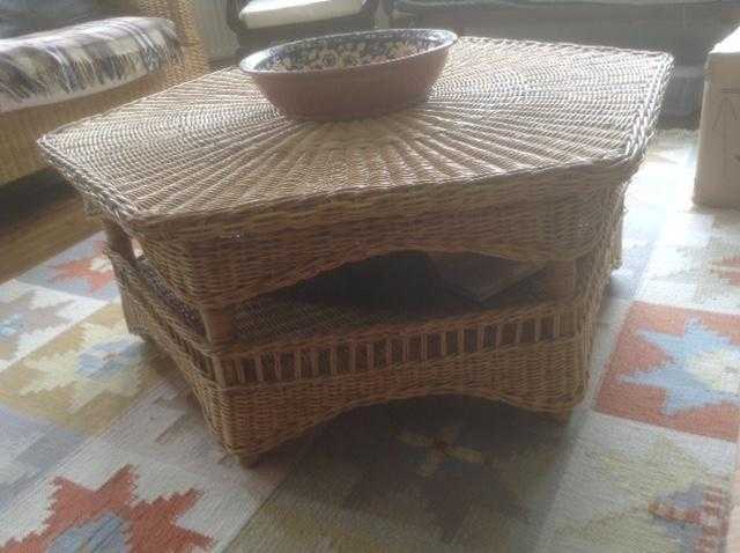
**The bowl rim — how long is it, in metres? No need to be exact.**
0.3 m

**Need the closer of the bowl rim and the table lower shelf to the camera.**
the table lower shelf

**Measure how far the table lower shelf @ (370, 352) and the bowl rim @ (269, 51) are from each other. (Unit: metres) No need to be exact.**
0.6 m

